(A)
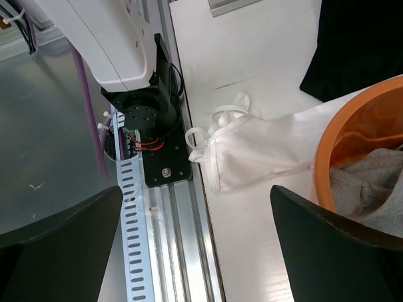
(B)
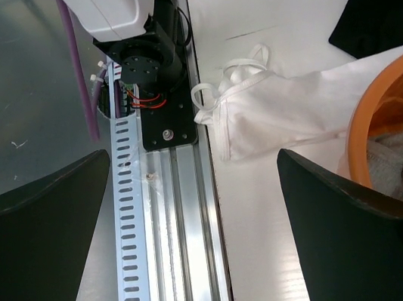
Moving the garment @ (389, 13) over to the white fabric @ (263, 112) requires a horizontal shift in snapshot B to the left.
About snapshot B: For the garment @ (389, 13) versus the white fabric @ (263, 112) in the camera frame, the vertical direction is up.
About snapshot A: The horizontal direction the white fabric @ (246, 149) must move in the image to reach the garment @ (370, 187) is right.
